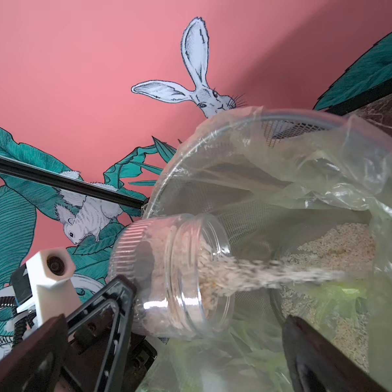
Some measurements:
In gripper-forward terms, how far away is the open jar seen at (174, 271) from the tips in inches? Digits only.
1.6
